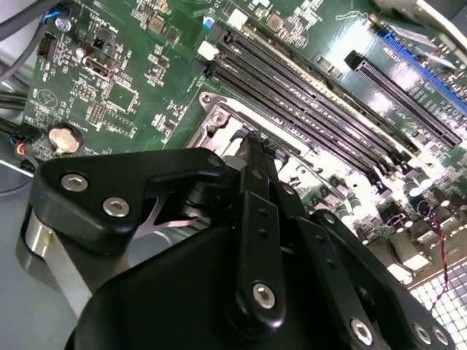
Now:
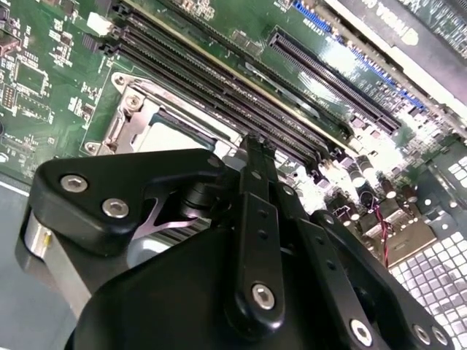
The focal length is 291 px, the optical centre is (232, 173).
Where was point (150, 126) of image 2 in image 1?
[231, 142]
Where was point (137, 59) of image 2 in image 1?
[228, 80]
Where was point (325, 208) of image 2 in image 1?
[377, 215]
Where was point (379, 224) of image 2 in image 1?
[431, 231]
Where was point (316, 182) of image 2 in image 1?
[380, 193]
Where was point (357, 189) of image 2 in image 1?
[413, 198]
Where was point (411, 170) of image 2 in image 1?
[462, 181]
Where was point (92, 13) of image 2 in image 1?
[204, 41]
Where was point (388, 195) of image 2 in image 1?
[442, 204]
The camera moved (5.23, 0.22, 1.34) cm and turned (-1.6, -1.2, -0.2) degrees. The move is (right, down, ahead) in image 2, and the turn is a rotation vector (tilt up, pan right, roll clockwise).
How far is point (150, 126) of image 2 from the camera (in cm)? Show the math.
In image 1: (231, 142)
Lens distortion: small
Corrected for the turn = (231, 142) rotated by (1.6, 1.2, 0.2) degrees = (237, 134)
Shift in x = 237 - 150 = 87 px
Pixels from centre = 237 - 232 = 5 px
Depth = (focal length × move right - pixels from centre × move ahead) / shift = (291 × 5.23 - 5 × 1.34) / 87 = (1521.93 - 6.7) / 87 = 1515.23 / 87 = 17.4 cm
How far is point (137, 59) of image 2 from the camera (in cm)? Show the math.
In image 1: (228, 80)
Lens distortion: small
Corrected for the turn = (228, 80) rotated by (1.6, 1.2, 0.2) degrees = (234, 71)
Shift in x = 234 - 137 = 97 px
Pixels from centre = 234 - 232 = 2 px
Depth = (focal length × move right - pixels from centre × move ahead) / shift = (291 × 5.23 - 2 × 1.34) / 97 = (1521.93 - 2.68) / 97 = 1519.25 / 97 = 15.7 cm
